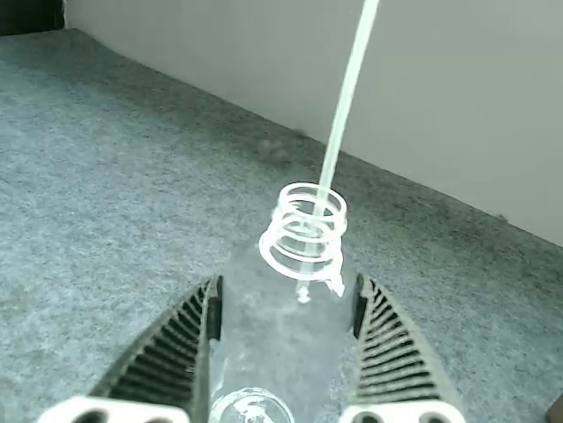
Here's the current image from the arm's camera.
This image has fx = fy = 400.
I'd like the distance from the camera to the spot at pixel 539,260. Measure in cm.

Estimated at 37 cm.

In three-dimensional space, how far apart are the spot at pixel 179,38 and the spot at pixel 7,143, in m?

Just about 0.28 m.

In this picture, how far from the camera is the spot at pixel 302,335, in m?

Roughly 0.11 m from the viewpoint.

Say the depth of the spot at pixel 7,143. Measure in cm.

Maybe 35 cm.

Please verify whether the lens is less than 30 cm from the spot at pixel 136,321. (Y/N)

Y.

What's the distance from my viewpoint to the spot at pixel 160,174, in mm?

361 mm, roughly.

